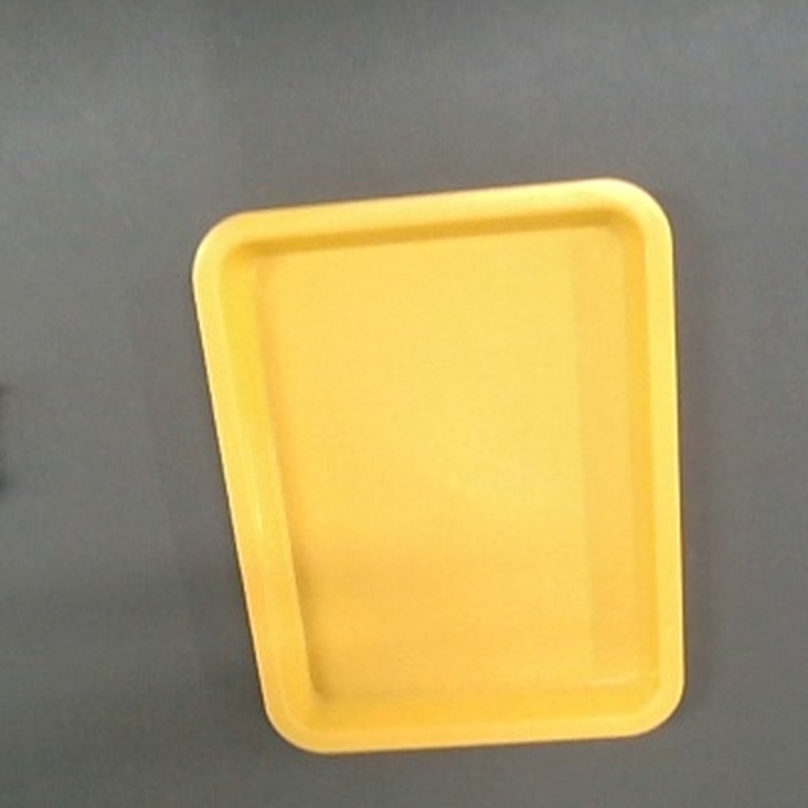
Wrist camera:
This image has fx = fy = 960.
Query: Looking at the yellow tray, how wide is it? Reply in plain English.
Result: Width-wise, the yellow tray comes in at 26.5 centimeters.
Query: How far does the yellow tray lie from the point of view of this shot? Reply in plain English.
Result: The yellow tray appears at a camera distance of 56.8 centimeters.
